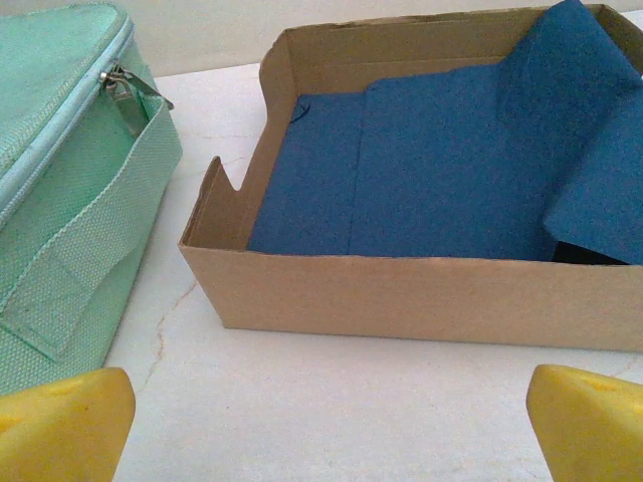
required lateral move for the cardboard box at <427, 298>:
Right
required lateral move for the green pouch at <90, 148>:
Left
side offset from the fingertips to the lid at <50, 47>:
15 centimeters left
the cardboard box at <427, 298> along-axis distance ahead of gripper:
5 centimeters
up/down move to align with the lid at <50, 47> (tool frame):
7 centimeters up
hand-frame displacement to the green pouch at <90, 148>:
11 centimeters left, then 3 centimeters up, then 11 centimeters forward
